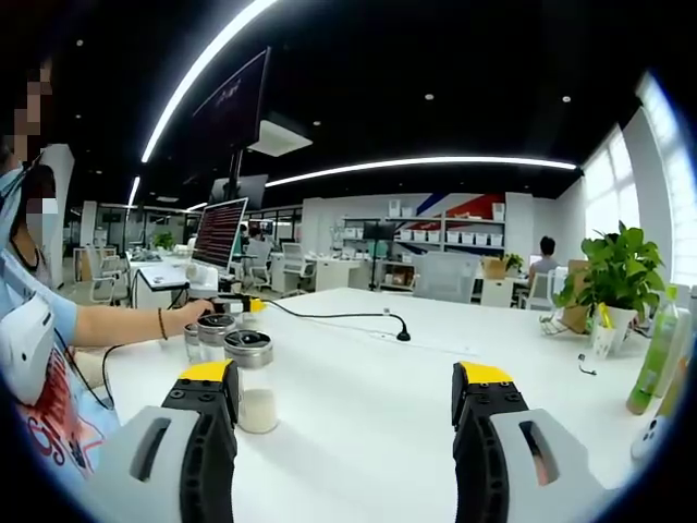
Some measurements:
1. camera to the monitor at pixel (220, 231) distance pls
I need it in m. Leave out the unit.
0.69
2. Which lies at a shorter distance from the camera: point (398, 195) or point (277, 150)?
point (277, 150)
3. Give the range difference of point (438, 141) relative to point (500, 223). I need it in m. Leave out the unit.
-1.00
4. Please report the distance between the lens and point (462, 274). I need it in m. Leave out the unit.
1.42
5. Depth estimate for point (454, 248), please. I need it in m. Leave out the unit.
4.70
